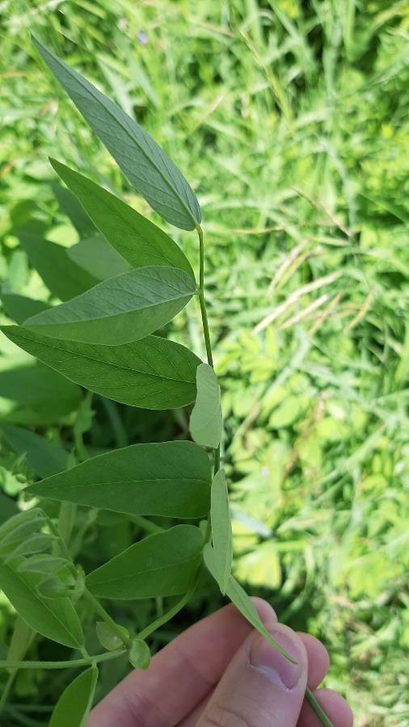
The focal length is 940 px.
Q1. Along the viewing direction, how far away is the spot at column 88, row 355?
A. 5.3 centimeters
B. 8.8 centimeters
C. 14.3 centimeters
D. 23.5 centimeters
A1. D. 23.5 centimeters

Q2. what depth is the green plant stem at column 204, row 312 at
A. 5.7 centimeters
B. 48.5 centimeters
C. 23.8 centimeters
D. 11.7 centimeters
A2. C. 23.8 centimeters

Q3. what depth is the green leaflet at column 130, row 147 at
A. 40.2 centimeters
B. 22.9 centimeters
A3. B. 22.9 centimeters

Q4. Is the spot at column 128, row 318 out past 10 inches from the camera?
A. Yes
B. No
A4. B. No

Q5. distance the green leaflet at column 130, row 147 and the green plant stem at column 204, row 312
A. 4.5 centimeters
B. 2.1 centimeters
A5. A. 4.5 centimeters

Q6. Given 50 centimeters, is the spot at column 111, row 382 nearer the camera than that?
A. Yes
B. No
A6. A. Yes

